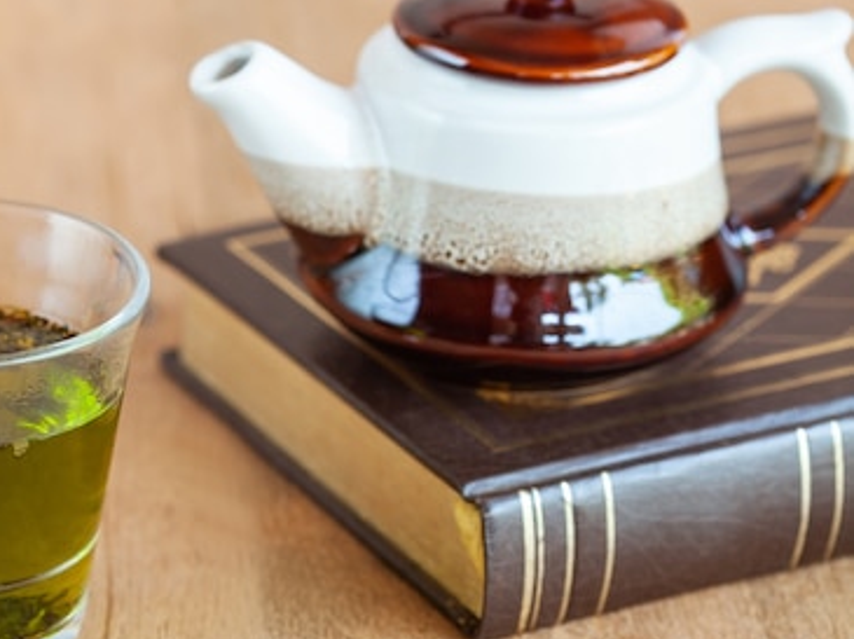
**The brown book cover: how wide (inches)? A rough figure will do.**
6 inches

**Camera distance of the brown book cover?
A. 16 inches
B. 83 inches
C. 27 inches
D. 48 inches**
C. 27 inches

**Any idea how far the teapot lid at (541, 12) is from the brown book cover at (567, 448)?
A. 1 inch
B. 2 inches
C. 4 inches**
C. 4 inches

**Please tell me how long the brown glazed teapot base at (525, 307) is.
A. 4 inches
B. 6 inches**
A. 4 inches

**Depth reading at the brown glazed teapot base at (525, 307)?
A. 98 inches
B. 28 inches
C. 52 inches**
B. 28 inches

